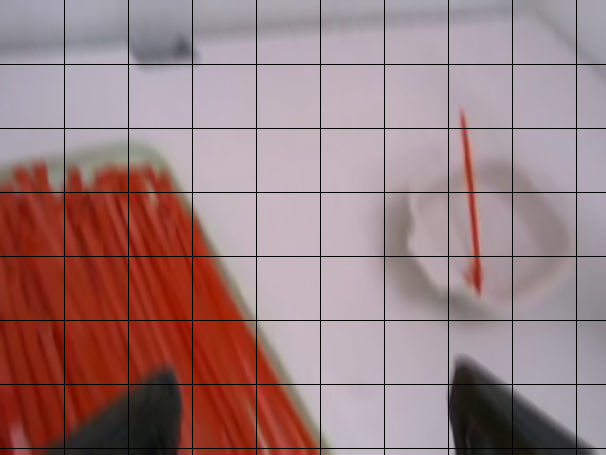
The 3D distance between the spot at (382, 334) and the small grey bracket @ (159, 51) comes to 352 millimeters.
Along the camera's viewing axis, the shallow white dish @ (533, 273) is 417 millimeters out.
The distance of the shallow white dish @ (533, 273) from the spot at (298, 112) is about 295 millimeters.
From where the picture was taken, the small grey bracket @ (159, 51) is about 429 millimeters away.
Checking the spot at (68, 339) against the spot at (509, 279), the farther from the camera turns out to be the spot at (509, 279).
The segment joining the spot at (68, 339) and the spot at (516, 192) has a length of 444 millimeters.
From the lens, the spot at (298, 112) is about 440 millimeters away.
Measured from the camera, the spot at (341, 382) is 299 millimeters away.
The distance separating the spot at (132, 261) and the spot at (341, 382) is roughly 171 millimeters.
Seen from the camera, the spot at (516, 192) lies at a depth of 456 millimeters.
